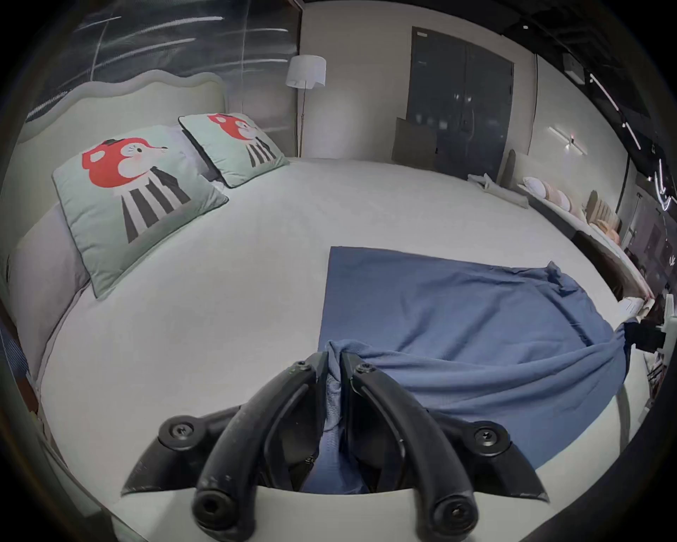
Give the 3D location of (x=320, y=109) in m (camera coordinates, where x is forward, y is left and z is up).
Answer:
(1.942, 0.226, 1.984)

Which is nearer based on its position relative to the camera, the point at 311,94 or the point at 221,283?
the point at 221,283

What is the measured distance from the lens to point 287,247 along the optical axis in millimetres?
317

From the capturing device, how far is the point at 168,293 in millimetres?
225

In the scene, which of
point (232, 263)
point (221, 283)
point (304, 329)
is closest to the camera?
point (304, 329)

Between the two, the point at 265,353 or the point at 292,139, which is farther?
the point at 292,139

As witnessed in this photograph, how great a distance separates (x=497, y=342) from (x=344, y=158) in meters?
2.621

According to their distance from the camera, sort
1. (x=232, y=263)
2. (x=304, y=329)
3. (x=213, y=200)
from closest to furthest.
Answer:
(x=304, y=329) → (x=232, y=263) → (x=213, y=200)

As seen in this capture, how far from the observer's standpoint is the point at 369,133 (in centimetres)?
208.9

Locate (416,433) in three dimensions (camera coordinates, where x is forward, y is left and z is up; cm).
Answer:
(4.8, -2.5, -5.3)

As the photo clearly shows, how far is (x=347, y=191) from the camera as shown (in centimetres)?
55.7

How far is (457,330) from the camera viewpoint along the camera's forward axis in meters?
0.196

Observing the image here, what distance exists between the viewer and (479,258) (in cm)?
31.5

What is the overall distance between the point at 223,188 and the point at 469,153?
2.871 metres

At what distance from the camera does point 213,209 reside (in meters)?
0.452

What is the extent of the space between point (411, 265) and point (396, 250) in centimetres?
4.0

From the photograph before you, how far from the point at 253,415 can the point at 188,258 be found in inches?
13.34

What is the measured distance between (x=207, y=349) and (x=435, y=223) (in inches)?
18.62

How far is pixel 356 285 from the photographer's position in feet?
0.829

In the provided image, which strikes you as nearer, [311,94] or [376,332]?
[376,332]

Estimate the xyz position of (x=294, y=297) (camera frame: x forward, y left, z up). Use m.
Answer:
(0.236, 0.053, -0.032)

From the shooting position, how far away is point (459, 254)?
322 mm

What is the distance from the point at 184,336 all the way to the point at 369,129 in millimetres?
2668
